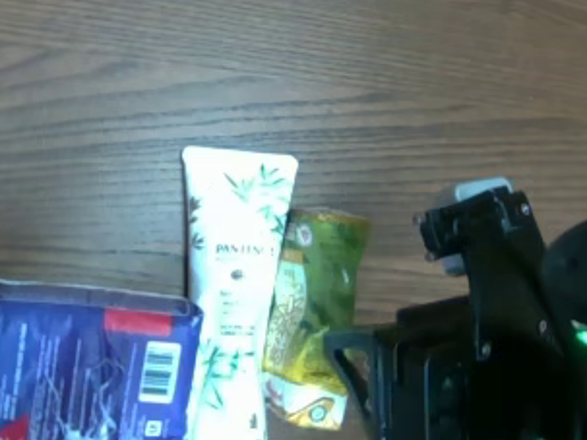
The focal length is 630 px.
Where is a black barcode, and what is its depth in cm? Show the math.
Pixel: (161, 359)
Endpoints: (155, 402), (165, 341)
Size in the image = √((165 − 155)² + (402 − 341)²) = 62 px
Physical size ≈ 3.4 cm
Depth = focal length × physical size / size in the image = 630 × 3.4 / 62 = 34.5 cm
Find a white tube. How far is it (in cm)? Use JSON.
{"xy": [239, 181], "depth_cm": 41.2}
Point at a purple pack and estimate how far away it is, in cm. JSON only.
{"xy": [80, 365], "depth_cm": 33.4}
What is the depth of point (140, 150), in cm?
41.1
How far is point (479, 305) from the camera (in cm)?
27.8
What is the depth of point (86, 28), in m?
0.406
